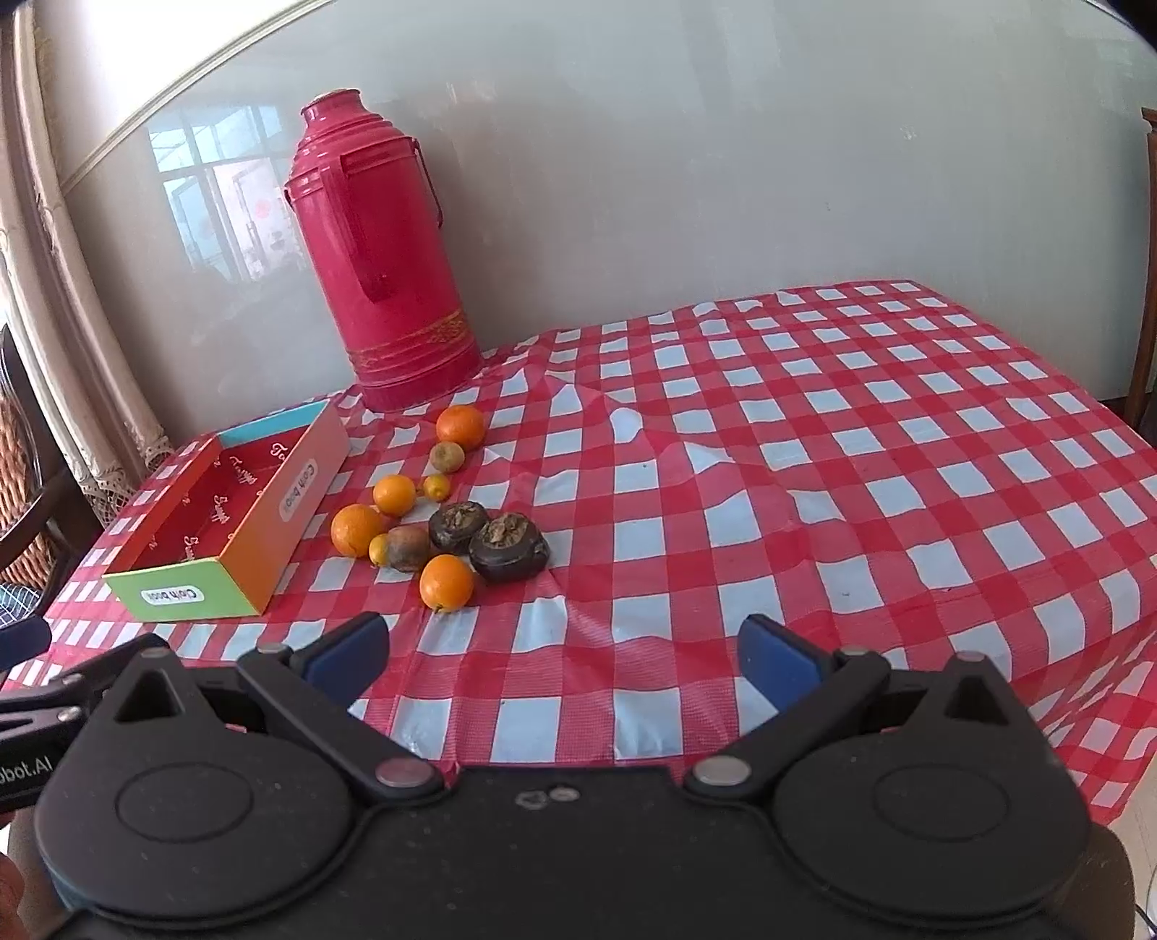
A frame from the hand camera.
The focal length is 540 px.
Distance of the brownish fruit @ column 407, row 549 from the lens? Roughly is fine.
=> Approx. 32cm
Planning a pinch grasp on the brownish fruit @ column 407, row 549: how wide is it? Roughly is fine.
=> Approx. 3cm
